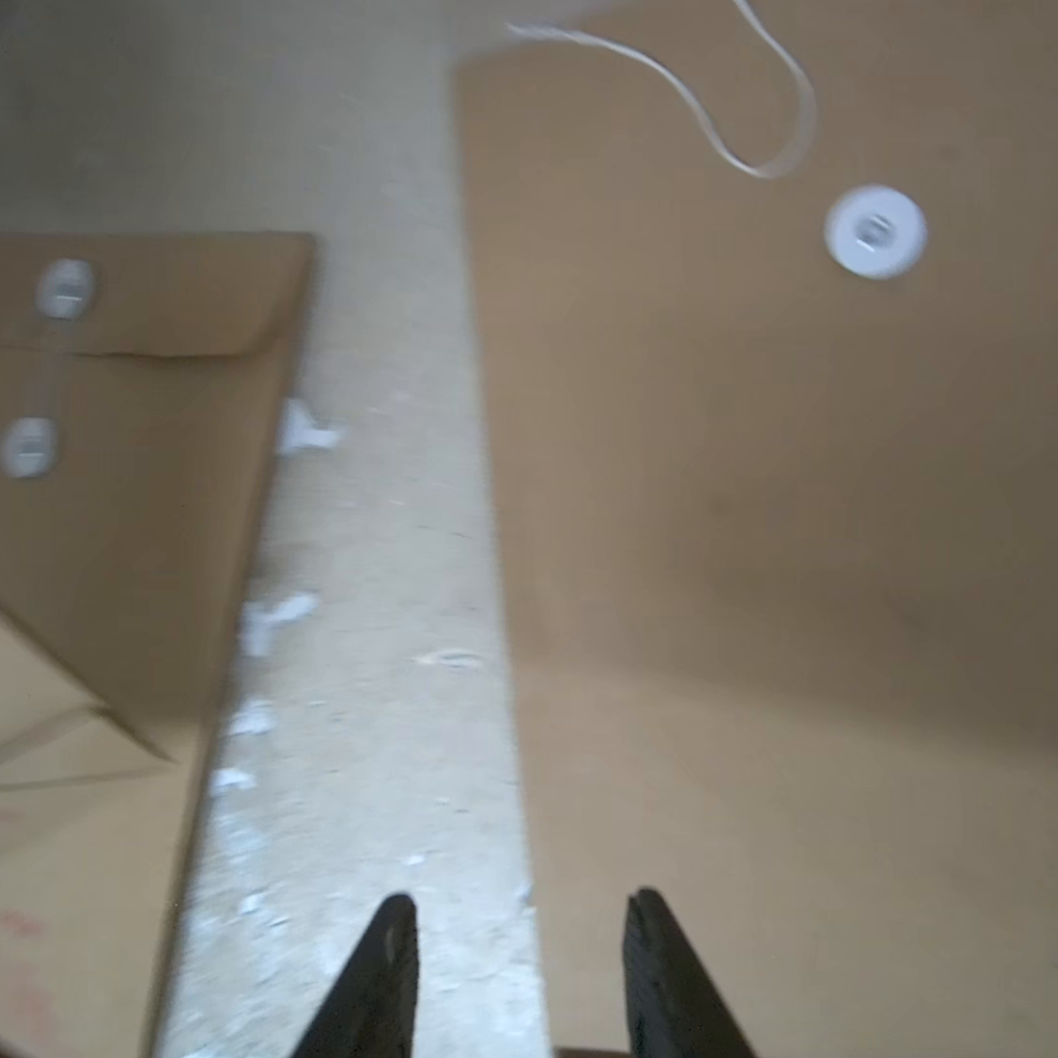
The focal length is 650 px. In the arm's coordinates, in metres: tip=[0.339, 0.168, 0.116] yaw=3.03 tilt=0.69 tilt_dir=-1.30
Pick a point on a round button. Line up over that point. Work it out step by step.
Round button: pixel (875, 232)
Going straight down, the gripper lands at: (621, 804)
Offset right in the image ≈ 0.077 m
Offset up in the image ≈ 0.150 m
Image right, in the arm's axes = (cos(yaw), sin(yaw)) = (cos(3.03), sin(3.03)) = (-0.994, 0.111)
Image up, in the arm's axes = (-sin(yaw), cos(yaw)) = (-0.111, -0.994)
Move = offset right * image right + offset up * image up = 0.077 * (-0.994, 0.111) + 0.150 * (-0.111, -0.994) = (-0.093, -0.141) m
Target = tip + move = (0.339, 0.168) + (-0.093, -0.141) = (0.246, 0.027) m
Distance to move = sqrt((-0.093)^2 + (-0.141)^2) = 0.169 m
Lined up before the move (within 0.02 m)? 0.169 >= 0.02, so no
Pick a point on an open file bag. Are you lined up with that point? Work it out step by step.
Open file bag: pixel (995, 585)
Going straight down, the gripper lands at: (621, 804)
Offset right in the image ≈ 0.098 m
Offset up in the image ≈ 0.056 m
Image right, in the arm's axes = (cos(yaw), sin(yaw)) = (cos(3.03), sin(3.03)) = (-0.994, 0.111)
Image up, in the arm's axes = (-sin(yaw), cos(yaw)) = (-0.111, -0.994)
Move = offset right * image right + offset up * image up = 0.098 * (-0.994, 0.111) + 0.056 * (-0.111, -0.994) = (-0.104, -0.045) m
Target = tip + move = (0.339, 0.168) + (-0.104, -0.045) = (0.235, 0.123) m
Distance to move = sqrt((-0.104)^2 + (-0.045)^2) = 0.113 m
Lined up (within 0.02 m)? 0.113 >= 0.02, so no
